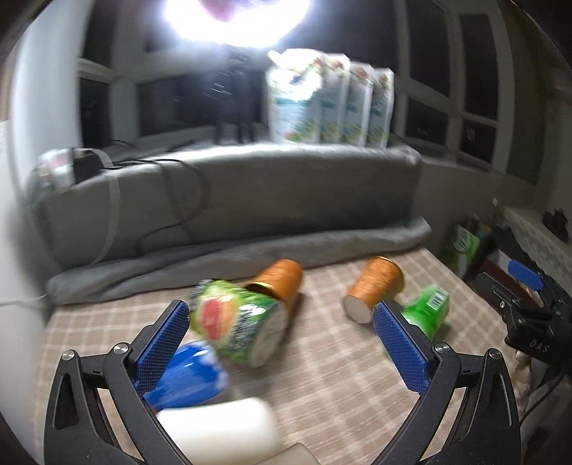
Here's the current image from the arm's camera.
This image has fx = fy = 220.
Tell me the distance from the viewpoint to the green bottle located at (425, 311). About 21.4 centimeters
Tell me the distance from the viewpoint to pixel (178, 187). About 29.0 centimeters
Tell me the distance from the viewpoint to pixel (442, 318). About 22.2 centimeters
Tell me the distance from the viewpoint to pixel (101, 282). About 26.7 centimeters
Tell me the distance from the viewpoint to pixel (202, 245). About 34.4 centimeters
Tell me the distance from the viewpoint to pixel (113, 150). About 65.6 centimeters
